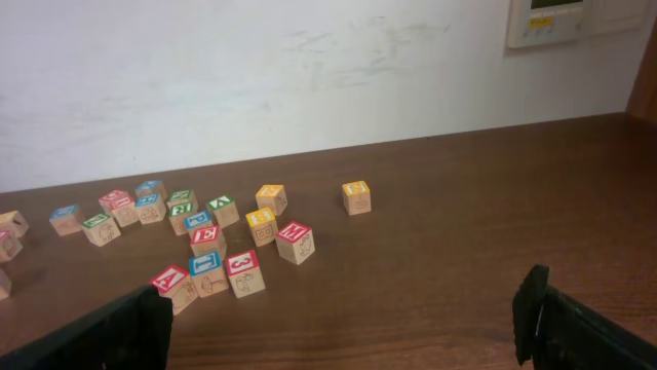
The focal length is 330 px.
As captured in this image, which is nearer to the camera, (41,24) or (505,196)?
(505,196)

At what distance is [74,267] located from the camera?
16.10 inches

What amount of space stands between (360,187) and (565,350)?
356 mm

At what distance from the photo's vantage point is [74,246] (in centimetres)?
45.0

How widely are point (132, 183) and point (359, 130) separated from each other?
16.86 inches

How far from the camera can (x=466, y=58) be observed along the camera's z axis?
0.563m

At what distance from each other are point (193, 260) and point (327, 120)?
1.169 ft

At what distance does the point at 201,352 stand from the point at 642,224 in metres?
0.464

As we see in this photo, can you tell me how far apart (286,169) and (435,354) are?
390 millimetres

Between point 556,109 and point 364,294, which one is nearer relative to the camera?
point 364,294

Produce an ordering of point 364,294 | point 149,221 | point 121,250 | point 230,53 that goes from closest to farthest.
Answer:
point 364,294 → point 121,250 → point 149,221 → point 230,53

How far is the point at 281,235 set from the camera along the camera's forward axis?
364mm

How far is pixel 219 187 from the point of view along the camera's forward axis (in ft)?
1.808

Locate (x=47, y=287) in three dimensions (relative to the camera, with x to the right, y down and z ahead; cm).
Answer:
(-32.4, 12.0, 38.4)

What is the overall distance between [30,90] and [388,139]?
62.4 cm

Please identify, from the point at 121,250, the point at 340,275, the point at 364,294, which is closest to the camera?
the point at 364,294

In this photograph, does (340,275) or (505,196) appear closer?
(340,275)

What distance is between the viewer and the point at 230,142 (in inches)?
24.32

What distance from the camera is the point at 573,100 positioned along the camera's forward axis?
60.9cm

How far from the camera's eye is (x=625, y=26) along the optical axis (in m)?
0.550

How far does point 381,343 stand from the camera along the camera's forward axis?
271 mm

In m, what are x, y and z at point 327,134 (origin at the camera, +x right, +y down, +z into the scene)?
(0.004, -0.094, 0.620)

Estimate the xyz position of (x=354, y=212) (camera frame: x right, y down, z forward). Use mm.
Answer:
(38, 36, 436)
